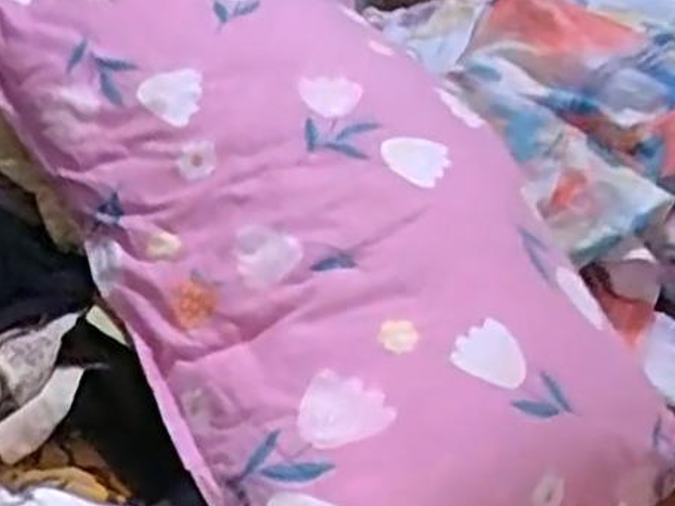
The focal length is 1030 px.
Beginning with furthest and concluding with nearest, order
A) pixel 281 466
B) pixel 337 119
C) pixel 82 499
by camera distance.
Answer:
pixel 337 119 → pixel 82 499 → pixel 281 466

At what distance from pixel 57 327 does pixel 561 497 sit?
38.6cm

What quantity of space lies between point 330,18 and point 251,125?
0.537ft

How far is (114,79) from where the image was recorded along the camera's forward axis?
82.8 centimetres

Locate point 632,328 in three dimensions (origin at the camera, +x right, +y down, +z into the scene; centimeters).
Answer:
(27.1, 7.0, 95.5)

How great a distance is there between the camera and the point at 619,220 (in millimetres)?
934

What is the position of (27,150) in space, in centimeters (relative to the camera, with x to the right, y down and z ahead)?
(-25.2, -8.3, 83.8)

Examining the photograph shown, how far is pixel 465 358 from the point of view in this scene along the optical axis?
0.70 metres

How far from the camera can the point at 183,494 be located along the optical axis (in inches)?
29.09

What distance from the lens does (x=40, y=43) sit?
85.1 centimetres

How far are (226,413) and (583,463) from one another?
24.7cm

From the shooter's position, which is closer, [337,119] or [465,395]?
[465,395]

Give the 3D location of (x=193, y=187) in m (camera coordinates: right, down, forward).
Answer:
(-0.110, -0.050, 0.787)

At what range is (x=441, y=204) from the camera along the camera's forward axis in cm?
79.0

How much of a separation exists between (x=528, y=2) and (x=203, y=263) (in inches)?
20.29

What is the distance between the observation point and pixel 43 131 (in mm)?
828

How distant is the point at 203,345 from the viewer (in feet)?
2.39

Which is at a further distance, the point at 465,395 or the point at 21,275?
the point at 21,275

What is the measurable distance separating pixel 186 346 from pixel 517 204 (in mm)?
293

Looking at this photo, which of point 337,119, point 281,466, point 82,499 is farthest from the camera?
point 337,119

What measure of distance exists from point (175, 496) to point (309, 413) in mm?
143

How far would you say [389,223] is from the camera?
75.9 cm

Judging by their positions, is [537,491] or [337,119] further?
[337,119]
